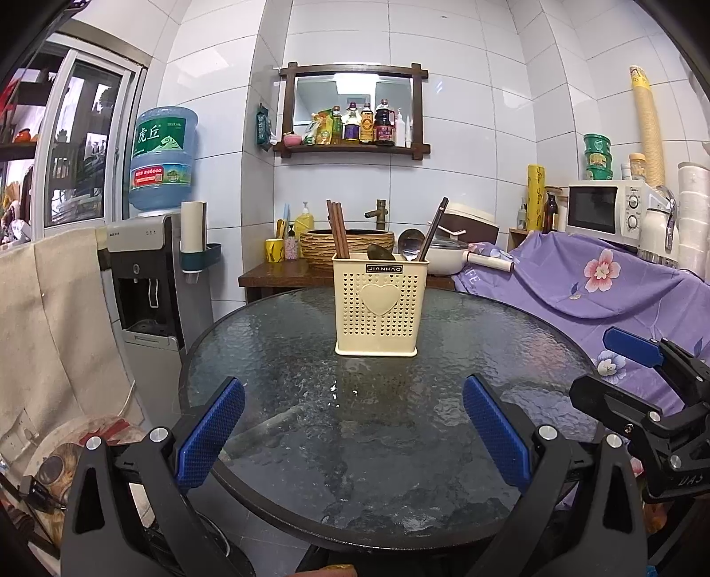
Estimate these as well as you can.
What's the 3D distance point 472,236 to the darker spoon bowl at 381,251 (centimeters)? 88.3 cm
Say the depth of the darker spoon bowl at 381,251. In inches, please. 15.2 in
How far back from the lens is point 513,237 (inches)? 51.3 in
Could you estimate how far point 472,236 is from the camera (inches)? 43.2 in
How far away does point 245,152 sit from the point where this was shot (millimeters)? 886 mm
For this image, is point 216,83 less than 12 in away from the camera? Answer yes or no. no
